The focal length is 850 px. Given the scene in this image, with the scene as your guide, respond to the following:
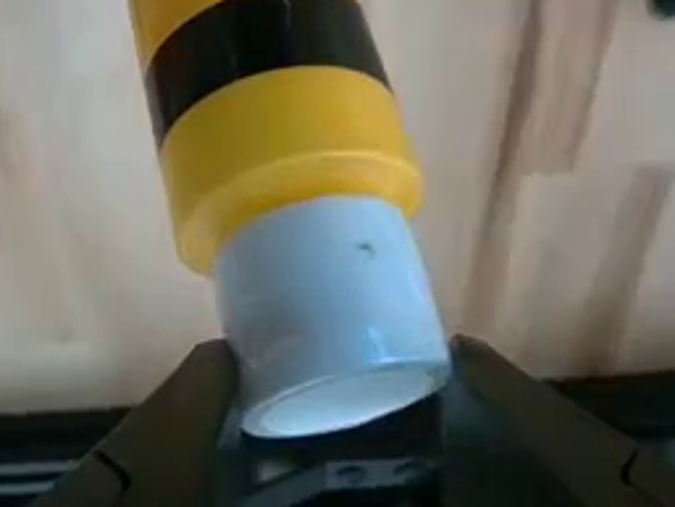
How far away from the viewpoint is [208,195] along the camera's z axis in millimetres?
100

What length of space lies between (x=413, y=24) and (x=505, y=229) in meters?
0.08

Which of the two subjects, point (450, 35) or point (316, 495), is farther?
point (316, 495)

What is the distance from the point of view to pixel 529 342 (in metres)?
0.29

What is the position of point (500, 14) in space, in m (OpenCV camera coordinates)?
(0.038, -0.056, 0.205)

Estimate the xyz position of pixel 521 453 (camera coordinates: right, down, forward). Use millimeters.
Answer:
(16, 18, 77)

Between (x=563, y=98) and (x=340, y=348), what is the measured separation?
0.15 metres

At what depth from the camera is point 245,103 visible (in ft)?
0.33

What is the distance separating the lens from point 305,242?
0.316ft

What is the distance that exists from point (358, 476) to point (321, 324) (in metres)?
0.22

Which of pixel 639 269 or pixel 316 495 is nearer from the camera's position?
pixel 639 269

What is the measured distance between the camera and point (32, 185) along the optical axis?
0.23 m

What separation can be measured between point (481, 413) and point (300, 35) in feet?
0.16

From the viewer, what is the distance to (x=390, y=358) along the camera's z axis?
0.09 meters

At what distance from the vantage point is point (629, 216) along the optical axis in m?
0.26

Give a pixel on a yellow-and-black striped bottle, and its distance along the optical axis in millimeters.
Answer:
(256, 27), 104 millimeters

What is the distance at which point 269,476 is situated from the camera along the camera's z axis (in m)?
0.29
